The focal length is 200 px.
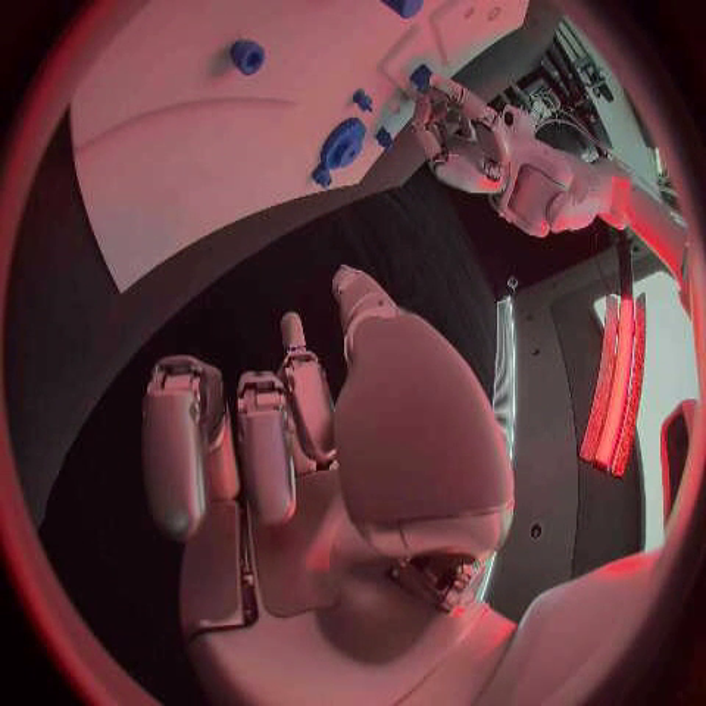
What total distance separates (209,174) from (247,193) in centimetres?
5.6

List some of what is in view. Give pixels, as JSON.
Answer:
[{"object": "empty palm", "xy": [316, 487]}]

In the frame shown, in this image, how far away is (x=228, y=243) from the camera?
19.9cm

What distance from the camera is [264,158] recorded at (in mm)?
129

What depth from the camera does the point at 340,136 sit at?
15.9cm

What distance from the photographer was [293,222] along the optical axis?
299 millimetres

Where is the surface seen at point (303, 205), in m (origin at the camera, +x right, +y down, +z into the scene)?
(-0.071, -0.189, 0.278)

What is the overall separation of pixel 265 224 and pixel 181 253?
124mm

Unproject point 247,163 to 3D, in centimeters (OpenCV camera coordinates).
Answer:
(-8.2, -12.4, 12.1)

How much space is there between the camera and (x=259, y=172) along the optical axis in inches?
5.53

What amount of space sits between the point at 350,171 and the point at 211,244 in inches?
9.17

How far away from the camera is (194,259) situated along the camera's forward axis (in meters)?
0.163

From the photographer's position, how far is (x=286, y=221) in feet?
0.901

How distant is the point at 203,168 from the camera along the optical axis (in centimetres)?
9.1

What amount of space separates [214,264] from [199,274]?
0.072 ft
